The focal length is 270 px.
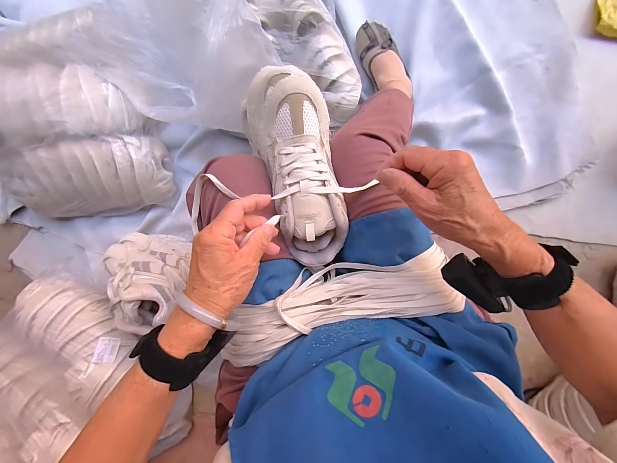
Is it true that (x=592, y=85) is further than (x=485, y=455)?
Yes

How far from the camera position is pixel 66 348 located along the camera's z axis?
1.866 feet

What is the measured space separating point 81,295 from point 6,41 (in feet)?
1.919

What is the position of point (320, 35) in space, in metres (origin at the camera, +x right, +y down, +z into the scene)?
(0.024, -0.398, 0.539)

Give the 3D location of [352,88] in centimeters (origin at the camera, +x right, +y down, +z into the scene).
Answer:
(9.0, -29.4, 54.7)

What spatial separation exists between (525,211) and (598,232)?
0.227 m

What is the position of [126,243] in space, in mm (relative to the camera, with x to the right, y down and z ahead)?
(-392, 26, 572)

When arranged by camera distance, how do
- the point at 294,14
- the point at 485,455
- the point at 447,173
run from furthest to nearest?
the point at 294,14
the point at 447,173
the point at 485,455

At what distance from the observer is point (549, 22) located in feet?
2.277

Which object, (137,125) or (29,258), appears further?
(29,258)

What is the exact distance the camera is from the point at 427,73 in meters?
0.691

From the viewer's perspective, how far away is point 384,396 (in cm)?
23.1

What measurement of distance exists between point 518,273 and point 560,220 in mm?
701

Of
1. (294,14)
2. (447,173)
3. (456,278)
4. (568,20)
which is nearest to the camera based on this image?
(447,173)

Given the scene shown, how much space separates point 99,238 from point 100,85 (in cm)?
37.8

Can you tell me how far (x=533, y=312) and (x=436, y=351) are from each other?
98 millimetres

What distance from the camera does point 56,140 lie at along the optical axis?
563 mm

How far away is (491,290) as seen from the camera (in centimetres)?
26.5

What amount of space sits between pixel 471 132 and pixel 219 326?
755 millimetres

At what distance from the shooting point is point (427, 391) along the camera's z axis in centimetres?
21.2

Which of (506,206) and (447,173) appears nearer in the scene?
(447,173)

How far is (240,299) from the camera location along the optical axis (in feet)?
0.819

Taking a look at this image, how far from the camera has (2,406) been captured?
56.7 cm
